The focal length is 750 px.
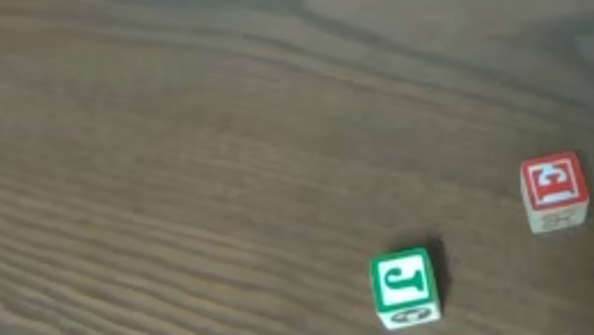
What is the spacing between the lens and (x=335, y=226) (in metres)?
0.429

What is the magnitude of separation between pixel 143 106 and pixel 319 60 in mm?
117

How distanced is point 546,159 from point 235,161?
0.189 meters

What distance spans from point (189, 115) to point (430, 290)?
205mm

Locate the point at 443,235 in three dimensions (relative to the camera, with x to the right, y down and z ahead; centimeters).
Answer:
(8.2, 3.8, 40.7)

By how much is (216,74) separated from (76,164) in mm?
103

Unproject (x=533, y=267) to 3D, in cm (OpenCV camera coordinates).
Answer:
(12.7, 5.4, 38.5)

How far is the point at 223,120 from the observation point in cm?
48.3

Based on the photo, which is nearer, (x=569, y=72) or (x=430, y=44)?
(x=569, y=72)

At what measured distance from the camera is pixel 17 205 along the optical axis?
1.627ft

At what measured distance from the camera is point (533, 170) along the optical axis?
0.376 meters

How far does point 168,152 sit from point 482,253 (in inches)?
8.11

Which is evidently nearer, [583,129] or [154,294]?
[583,129]

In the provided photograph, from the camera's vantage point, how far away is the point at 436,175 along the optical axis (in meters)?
0.425

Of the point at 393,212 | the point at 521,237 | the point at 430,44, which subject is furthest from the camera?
the point at 430,44

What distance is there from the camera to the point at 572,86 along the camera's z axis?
1.395 feet

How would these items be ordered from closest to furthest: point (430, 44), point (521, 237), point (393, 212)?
point (521, 237)
point (393, 212)
point (430, 44)

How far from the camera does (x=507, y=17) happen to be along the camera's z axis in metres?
0.458

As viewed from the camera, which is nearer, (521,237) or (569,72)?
(521,237)

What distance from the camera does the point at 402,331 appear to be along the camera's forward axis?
390mm

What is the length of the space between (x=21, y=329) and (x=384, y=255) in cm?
21.2

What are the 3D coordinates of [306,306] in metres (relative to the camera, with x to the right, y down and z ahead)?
(0.006, 0.076, 0.412)

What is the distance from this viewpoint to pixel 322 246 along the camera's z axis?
1.395 feet
